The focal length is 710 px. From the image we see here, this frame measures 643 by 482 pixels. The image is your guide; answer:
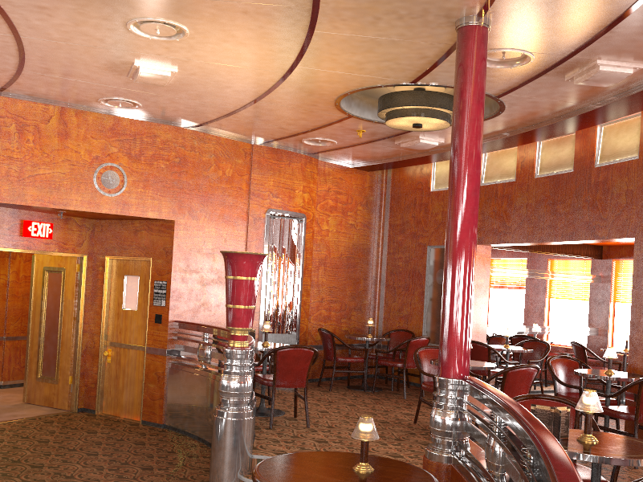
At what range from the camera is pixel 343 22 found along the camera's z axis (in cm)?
495

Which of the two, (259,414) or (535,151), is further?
(535,151)

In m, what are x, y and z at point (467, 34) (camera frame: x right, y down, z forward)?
(0.95, -1.34, 4.72)

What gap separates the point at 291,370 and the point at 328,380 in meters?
3.62

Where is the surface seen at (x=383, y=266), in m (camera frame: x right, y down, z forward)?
(0.96, 0.40, 11.06)

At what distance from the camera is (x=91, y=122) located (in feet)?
26.0

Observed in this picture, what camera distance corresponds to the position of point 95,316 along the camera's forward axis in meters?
8.97

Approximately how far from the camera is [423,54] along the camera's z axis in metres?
5.51

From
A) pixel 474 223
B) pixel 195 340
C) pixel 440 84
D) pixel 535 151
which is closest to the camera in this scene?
pixel 474 223

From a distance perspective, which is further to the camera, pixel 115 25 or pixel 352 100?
pixel 352 100

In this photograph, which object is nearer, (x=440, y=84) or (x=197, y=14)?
(x=197, y=14)

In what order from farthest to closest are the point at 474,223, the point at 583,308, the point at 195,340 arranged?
the point at 583,308 → the point at 195,340 → the point at 474,223

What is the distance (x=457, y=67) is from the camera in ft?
15.6

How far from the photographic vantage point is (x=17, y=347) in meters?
10.4

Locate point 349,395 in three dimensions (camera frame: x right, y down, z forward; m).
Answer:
(0.36, 1.98, 9.05)

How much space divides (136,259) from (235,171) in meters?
1.66

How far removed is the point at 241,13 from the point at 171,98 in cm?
263

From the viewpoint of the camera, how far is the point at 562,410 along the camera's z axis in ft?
11.5

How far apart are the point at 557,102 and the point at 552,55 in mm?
1363

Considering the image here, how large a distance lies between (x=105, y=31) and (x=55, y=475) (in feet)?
12.3

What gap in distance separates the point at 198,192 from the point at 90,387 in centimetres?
285

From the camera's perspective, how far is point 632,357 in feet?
22.9

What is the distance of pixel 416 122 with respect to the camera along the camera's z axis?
7.03 metres
